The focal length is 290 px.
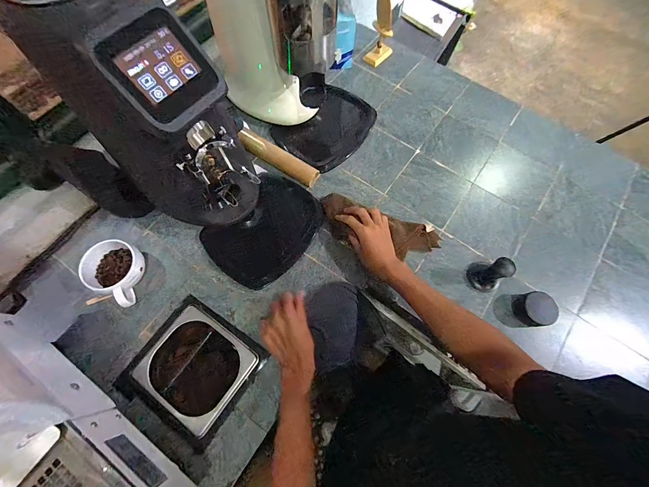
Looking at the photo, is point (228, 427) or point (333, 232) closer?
point (228, 427)

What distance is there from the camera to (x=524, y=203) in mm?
661

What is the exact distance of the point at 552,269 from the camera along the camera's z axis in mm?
613

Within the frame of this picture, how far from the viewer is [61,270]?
0.595 meters

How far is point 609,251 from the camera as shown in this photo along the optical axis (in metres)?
0.625

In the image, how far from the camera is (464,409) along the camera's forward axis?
0.416 metres

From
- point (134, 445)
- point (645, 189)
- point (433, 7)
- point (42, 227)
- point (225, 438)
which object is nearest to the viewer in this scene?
point (134, 445)

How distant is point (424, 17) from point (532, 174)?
1046 millimetres

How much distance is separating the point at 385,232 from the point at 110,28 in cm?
48.2

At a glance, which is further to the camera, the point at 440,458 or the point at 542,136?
the point at 542,136

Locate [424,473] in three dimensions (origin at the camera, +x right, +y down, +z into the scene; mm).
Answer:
(141, 325, 409)

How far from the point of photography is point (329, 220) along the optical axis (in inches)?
24.96

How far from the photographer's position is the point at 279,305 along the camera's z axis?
0.513 m

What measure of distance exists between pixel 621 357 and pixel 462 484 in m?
0.434

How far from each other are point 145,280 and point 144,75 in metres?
0.416

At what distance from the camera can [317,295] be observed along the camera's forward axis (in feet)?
1.896

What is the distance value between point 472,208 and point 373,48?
1.758ft

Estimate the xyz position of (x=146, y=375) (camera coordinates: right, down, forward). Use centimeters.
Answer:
(-32.0, 23.7, 52.0)

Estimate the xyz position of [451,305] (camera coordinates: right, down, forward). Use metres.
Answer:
(0.205, 0.101, 0.467)

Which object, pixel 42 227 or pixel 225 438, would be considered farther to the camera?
pixel 42 227

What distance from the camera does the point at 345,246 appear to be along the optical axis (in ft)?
2.022

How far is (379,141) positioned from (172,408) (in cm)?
70.5

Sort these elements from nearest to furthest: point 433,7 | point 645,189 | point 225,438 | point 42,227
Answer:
point 225,438
point 42,227
point 645,189
point 433,7
